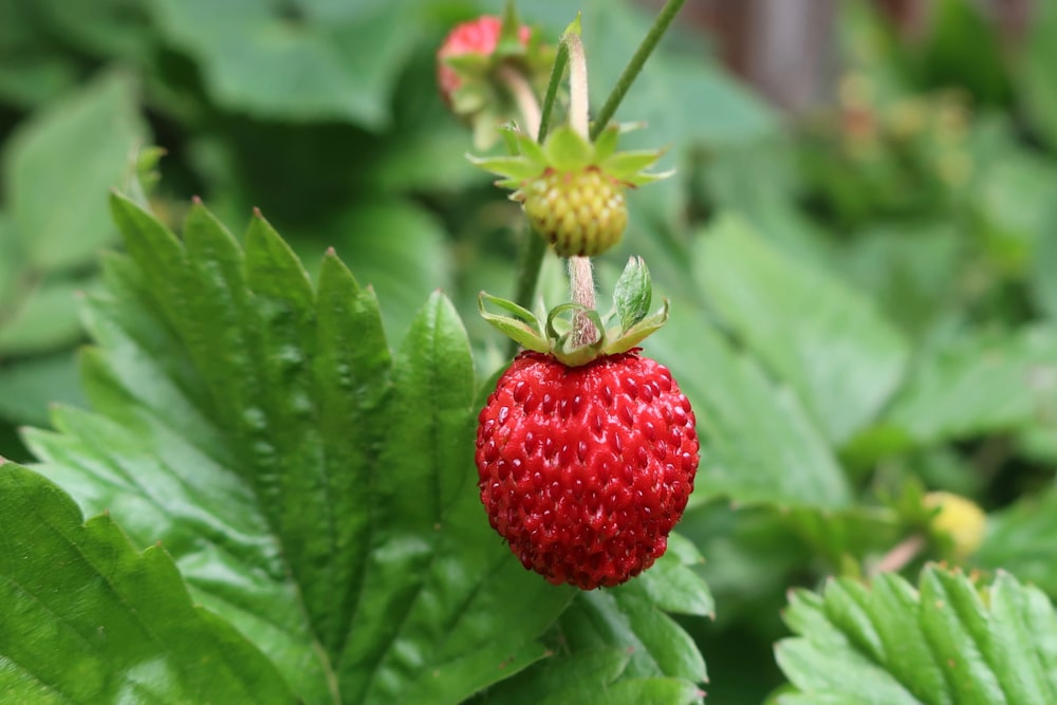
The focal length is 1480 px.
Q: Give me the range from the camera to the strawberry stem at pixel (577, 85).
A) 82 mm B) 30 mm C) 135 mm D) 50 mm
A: A
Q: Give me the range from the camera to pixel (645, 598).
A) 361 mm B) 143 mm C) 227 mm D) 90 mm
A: D
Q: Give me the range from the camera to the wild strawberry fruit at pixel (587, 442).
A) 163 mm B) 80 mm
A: B
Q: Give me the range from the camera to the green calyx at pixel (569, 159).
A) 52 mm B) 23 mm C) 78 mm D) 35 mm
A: C
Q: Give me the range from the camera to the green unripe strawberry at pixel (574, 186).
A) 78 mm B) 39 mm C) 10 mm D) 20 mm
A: A
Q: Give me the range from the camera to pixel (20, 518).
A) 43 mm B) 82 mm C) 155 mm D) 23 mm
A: B
